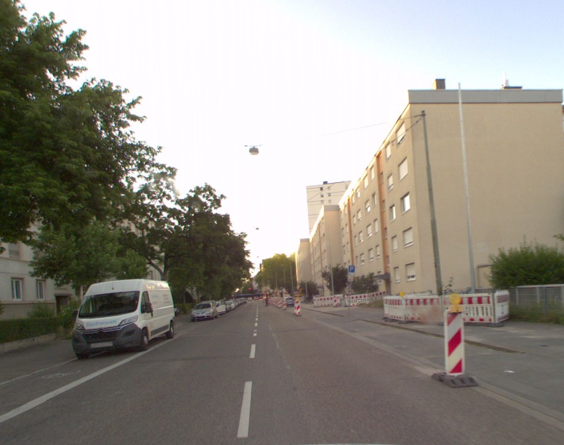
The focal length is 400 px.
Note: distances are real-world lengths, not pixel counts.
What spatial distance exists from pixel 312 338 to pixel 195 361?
5.03 meters

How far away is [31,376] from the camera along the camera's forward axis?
403 inches

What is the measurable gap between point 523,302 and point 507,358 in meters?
9.79

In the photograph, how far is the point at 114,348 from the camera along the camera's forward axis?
485 inches

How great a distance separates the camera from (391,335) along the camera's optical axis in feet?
41.6

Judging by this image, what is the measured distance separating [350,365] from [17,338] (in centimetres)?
1551

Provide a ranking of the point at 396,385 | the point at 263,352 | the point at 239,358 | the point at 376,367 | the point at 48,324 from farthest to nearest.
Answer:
the point at 48,324 > the point at 263,352 > the point at 239,358 > the point at 376,367 > the point at 396,385

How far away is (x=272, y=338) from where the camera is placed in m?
14.7

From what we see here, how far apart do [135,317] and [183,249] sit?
2177 cm

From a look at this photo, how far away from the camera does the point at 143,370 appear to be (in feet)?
29.9

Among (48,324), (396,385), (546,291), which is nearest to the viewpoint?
(396,385)

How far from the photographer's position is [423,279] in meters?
28.3

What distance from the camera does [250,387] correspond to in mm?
6709

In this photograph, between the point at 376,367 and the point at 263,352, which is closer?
the point at 376,367

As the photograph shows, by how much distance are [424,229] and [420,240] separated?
857mm

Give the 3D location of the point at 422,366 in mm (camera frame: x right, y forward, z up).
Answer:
(2840, 7420, -2825)

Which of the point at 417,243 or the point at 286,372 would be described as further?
the point at 417,243

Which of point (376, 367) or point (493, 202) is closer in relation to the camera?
point (376, 367)

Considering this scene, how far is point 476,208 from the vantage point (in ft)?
95.6

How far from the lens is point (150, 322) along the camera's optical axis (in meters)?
13.4

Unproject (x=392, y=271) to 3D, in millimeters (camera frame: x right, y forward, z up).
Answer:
(10501, 36340, -4519)

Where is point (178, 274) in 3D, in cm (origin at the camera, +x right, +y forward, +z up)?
(-1225, 5020, -640)

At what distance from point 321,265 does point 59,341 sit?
61.4 meters
